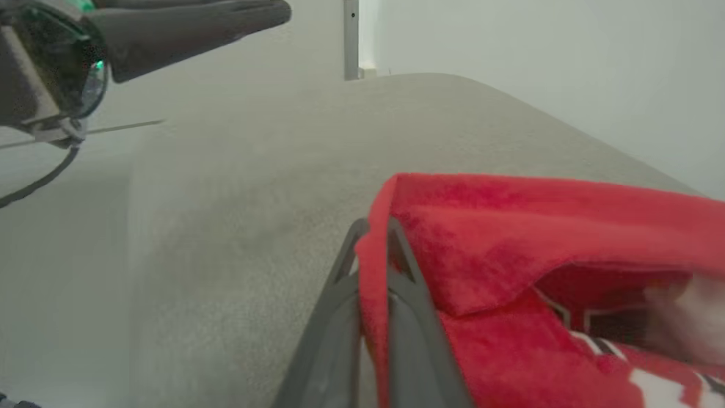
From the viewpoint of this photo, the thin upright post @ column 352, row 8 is 1.100 m away.
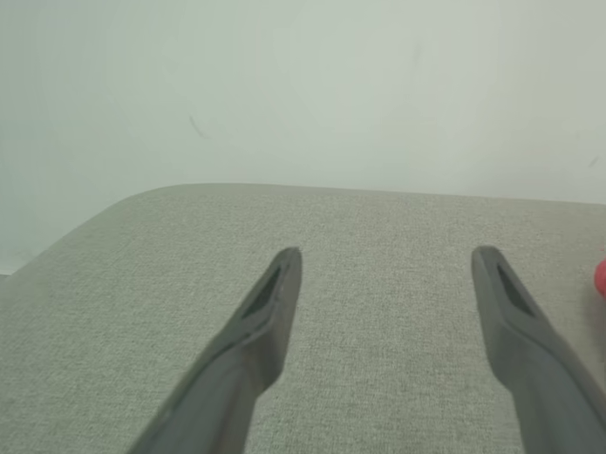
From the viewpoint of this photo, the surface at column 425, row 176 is 0.620 m away.
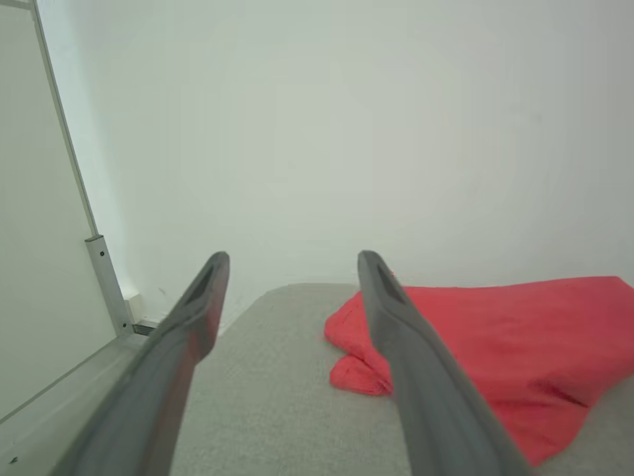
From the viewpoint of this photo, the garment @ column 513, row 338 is 0.297 m away.
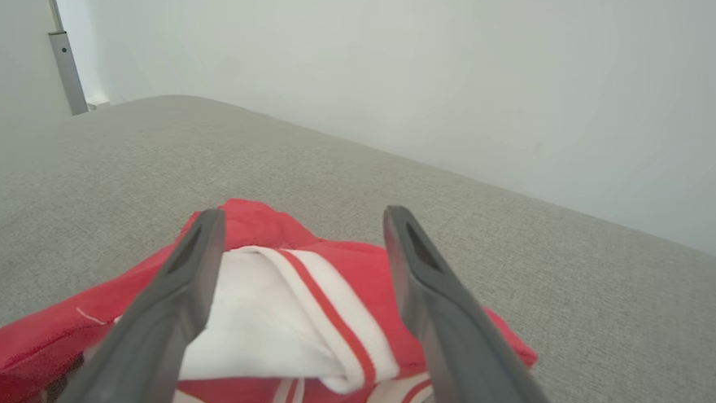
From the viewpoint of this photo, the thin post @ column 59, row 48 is 0.982 m away.
